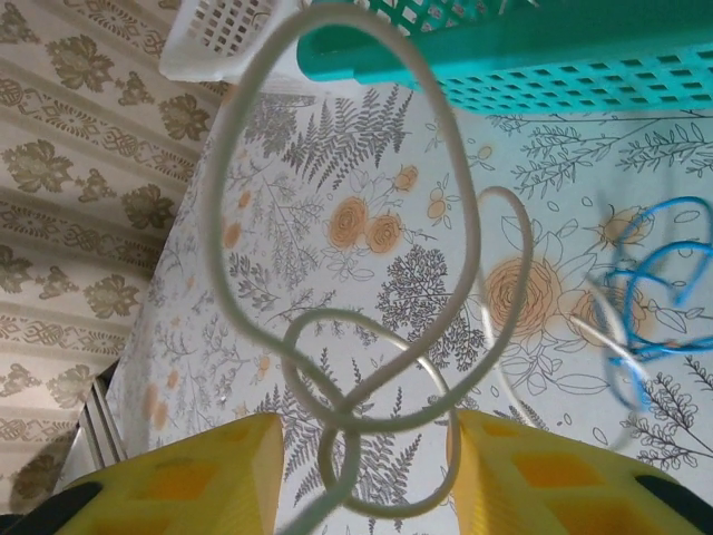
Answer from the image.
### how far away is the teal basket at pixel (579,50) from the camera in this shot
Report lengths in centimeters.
Somewhere near 10.8 cm.

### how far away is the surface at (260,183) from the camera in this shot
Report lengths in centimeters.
Somewhere near 43.8 cm.

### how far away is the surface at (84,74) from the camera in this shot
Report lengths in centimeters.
Somewhere near 54.8 cm.

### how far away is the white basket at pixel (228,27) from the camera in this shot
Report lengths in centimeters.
Somewhere near 45.8 cm.

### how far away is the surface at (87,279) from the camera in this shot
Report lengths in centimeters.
Somewhere near 60.7 cm.

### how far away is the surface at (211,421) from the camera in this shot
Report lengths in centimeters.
Somewhere near 37.8 cm.

